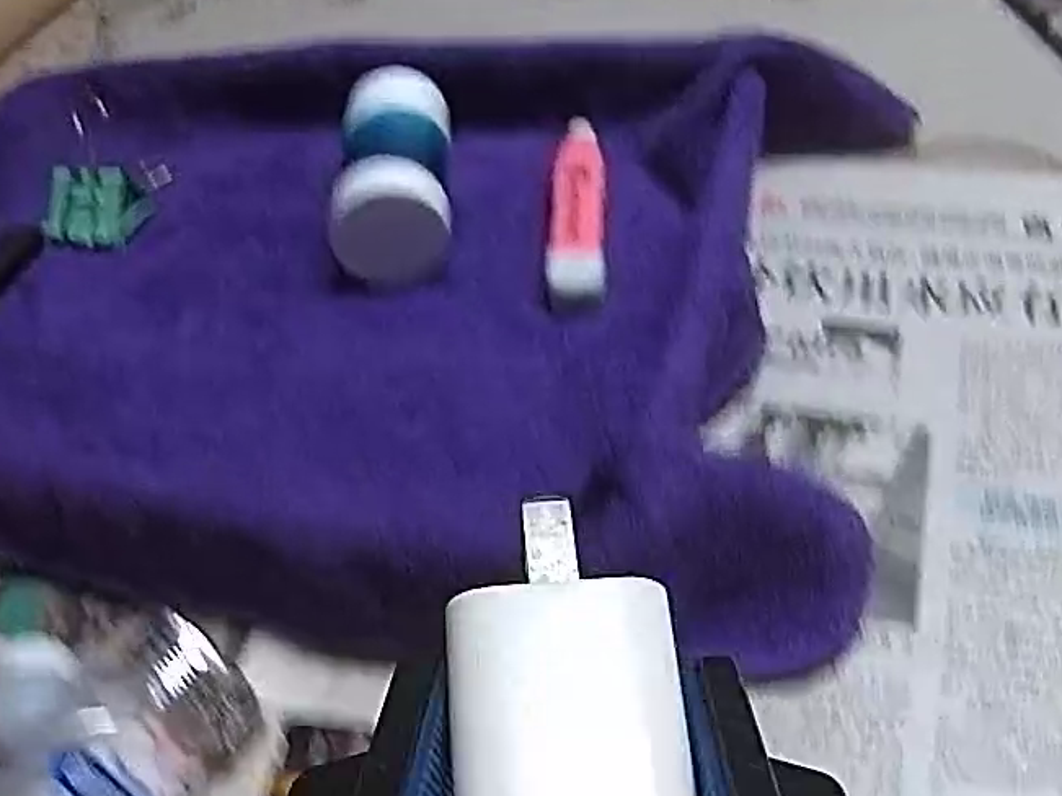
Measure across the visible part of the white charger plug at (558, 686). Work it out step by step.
Real span ≈ 2.5 cm
Opposite edges: (448, 693), (681, 680)
Span in the image = √((681 - 448)² + (693 - 680)²) = 233 px
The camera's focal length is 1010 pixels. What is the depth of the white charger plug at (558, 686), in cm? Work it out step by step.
Distance = focal length · real span / span in the image = 1010 · 2.5 / 233 = 10.8 cm
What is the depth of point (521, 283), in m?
0.293
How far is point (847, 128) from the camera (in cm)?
32.1
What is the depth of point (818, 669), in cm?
20.5
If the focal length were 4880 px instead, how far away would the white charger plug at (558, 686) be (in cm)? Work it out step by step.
Distance = focal length · real span / span in the image = 4880 · 2.5 / 233 = 52.4 cm
